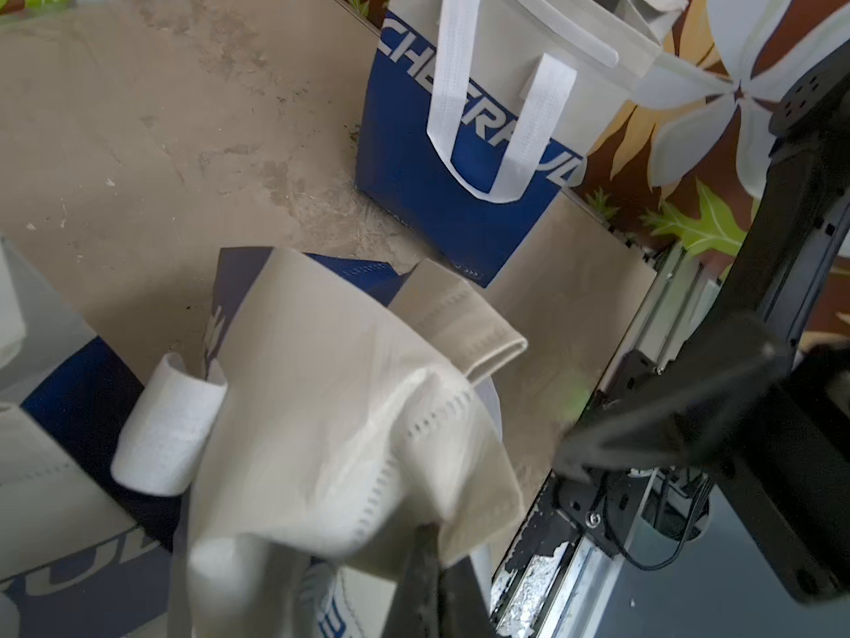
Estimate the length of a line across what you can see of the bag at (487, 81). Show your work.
True span ≈ 19.2 cm
Edge pixels: (385, 19), (590, 145)
Span in the image = sqrt((590 - 385)^2 + (145 - 19)^2) = 241 px
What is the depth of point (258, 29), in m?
0.588
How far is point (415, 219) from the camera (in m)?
0.456
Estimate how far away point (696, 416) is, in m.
0.167
